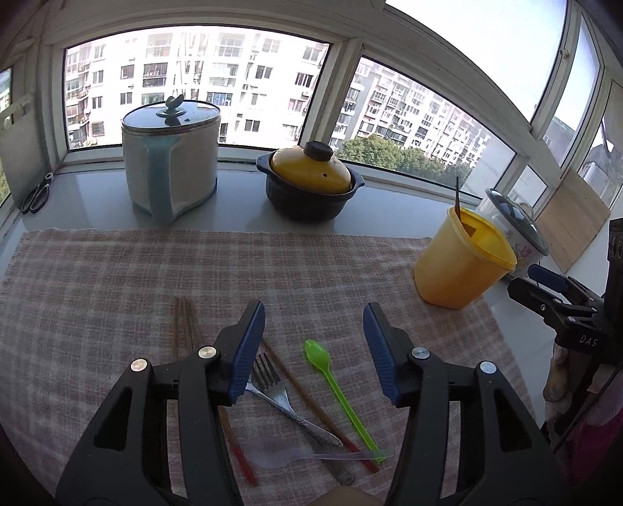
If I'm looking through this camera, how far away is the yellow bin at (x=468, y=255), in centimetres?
Approx. 27.7 cm.

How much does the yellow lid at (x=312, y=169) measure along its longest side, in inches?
Approx. 5.4 in.

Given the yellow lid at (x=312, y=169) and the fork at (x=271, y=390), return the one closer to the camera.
The fork.

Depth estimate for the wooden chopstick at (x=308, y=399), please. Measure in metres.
Approx. 0.214 m.

